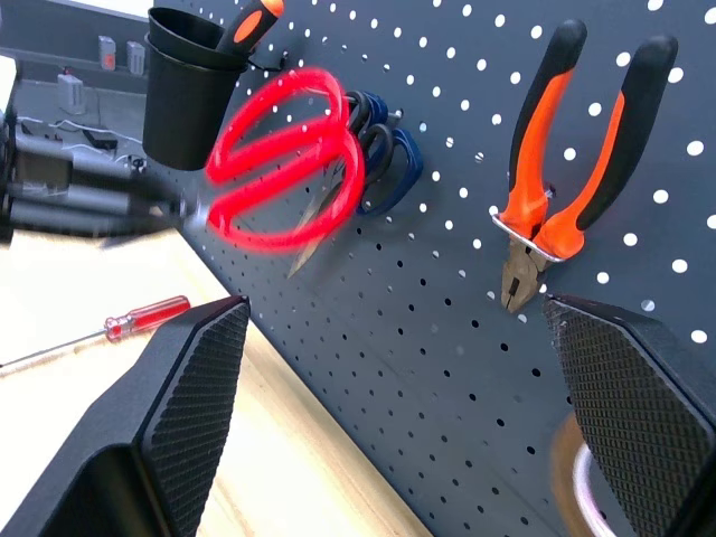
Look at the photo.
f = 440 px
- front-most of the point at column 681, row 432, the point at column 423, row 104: the point at column 681, row 432
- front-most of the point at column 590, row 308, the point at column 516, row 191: the point at column 590, row 308
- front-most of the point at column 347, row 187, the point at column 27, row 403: the point at column 347, row 187
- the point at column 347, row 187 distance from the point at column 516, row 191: 8cm
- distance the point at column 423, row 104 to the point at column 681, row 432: 25cm
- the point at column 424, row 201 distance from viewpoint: 29cm
